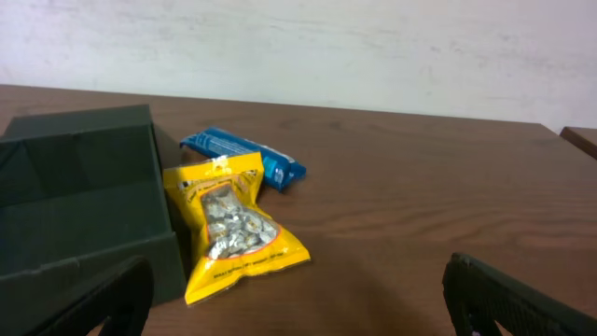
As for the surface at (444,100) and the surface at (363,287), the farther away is the surface at (444,100).
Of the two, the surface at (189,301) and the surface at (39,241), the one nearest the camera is the surface at (189,301).
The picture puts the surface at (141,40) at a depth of 552 mm.
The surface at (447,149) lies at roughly 509 mm from the camera.
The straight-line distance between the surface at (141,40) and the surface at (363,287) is 559 mm.
